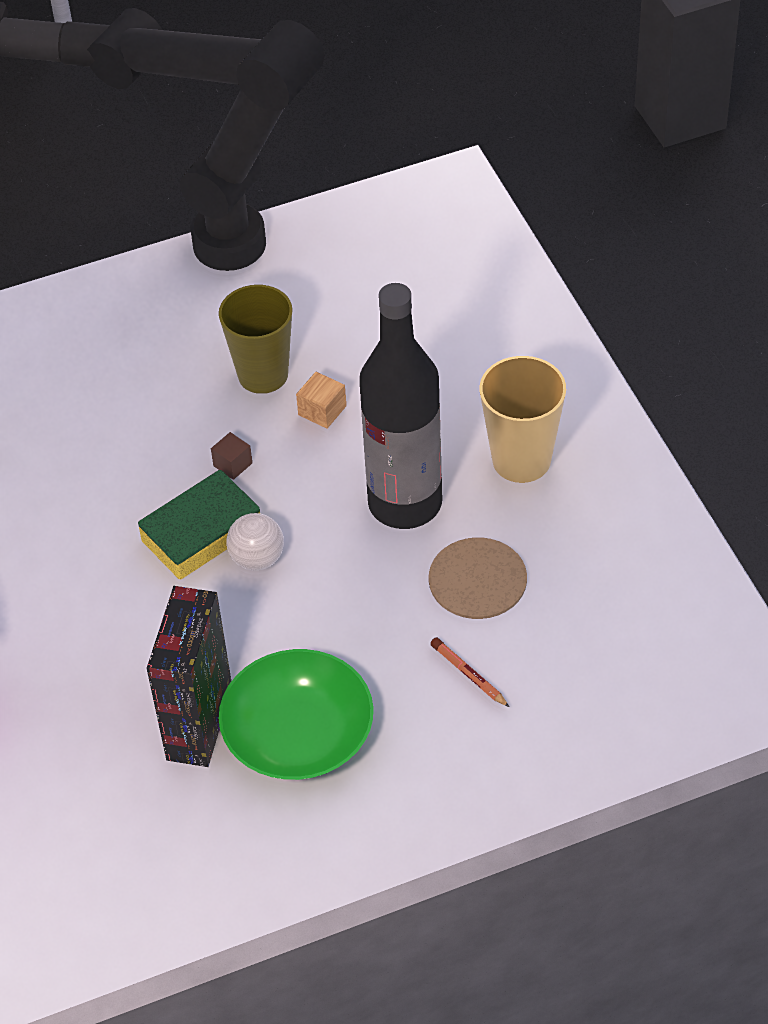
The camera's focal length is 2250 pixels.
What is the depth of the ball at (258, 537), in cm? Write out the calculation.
Real size ~ 5.5 cm
Edges: (235, 562), (274, 522)
Apparent size = sqrt((274 - 235)**2 + (562 - 522)**2) = 56 px
Distance = focal length * real size / apparent size = 2250 * 5.5 / 56 = 221.0 cm
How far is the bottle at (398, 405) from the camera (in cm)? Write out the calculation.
Real size ~ 7.4 cm
Edges: (361, 407), (439, 404)
Apparent size = sqrt((439 - 361)**2 + (407 - 404)**2) = 78 px
Distance = focal length * real size / apparent size = 2250 * 7.4 / 78 = 213.5 cm
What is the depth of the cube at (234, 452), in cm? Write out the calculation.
Real size ~ 4.0 cm
Edges: (218, 469), (245, 442)
Apparent size = sqrt((245 - 218)**2 + (469 - 442)**2) = 38 px
Distance = focal length * real size / apparent size = 2250 * 4.0 / 38 = 236.8 cm
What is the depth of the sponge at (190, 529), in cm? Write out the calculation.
Real size ~ 10.9 cm
Edges: (154, 553), (245, 494)
Apparent size = sqrt((245 - 154)**2 + (553 - 494)**2) = 108 px
Distance = focal length * real size / apparent size = 2250 * 10.9 / 108 = 227.1 cm
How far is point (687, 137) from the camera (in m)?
3.486
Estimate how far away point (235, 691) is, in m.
2.122
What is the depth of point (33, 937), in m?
2.000
